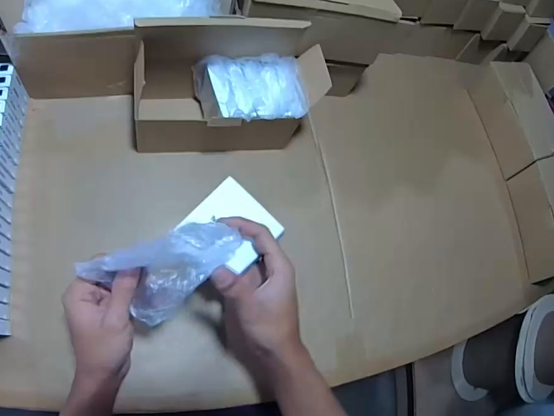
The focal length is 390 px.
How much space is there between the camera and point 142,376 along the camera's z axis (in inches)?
16.29

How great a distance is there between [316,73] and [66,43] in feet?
1.22

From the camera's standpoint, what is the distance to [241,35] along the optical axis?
1.532 ft

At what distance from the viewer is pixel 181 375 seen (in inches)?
16.87

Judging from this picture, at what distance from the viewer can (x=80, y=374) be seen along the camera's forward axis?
297 mm

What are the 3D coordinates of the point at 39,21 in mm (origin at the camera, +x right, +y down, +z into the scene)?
(-306, -251, 396)

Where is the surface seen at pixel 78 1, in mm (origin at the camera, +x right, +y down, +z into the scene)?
(-245, -270, 396)

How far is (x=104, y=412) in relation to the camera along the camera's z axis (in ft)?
1.04

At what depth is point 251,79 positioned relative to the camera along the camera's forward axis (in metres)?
0.48

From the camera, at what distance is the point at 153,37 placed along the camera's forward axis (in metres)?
0.41

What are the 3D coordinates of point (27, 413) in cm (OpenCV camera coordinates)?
(-29.5, 29.1, 37.6)

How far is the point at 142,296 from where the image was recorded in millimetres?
322

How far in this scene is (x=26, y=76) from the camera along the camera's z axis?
0.47 m
